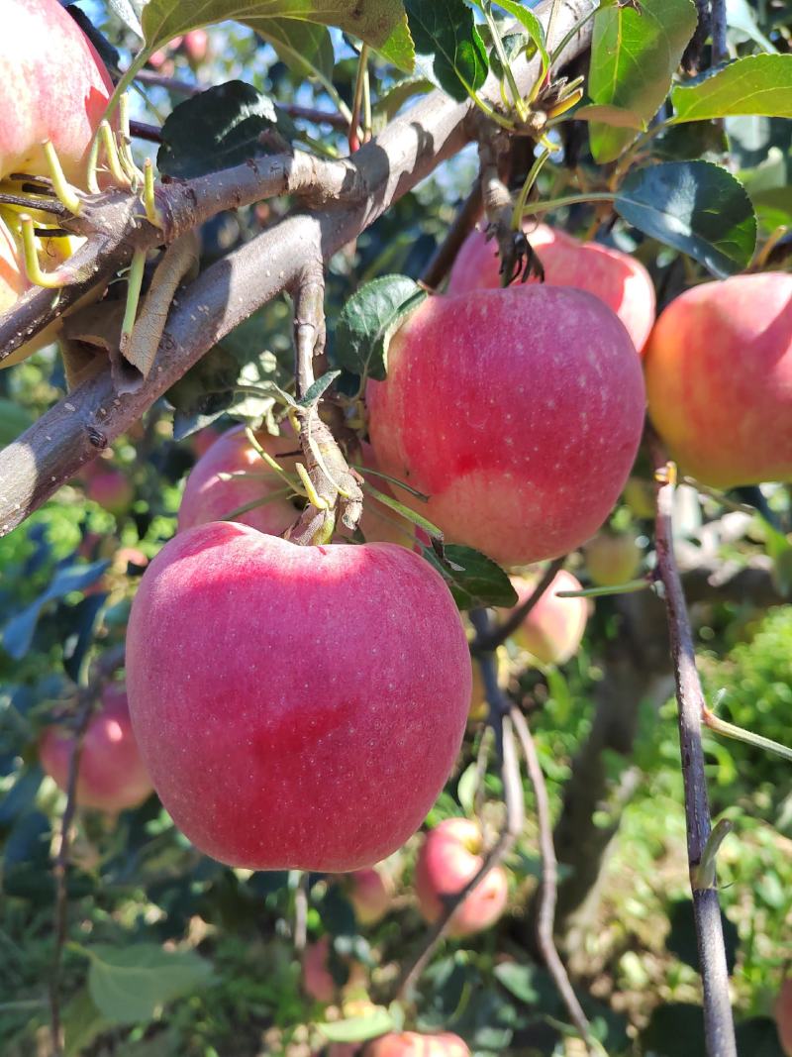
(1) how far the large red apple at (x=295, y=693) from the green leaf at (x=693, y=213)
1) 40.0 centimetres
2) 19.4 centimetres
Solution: 2)
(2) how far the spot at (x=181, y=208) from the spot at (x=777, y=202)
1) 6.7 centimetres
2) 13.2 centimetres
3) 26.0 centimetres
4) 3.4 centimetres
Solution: 3)
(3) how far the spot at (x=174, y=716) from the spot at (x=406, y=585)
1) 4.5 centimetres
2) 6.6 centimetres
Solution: 2)
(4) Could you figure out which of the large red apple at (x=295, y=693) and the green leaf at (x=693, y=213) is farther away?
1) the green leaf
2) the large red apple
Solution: 1)
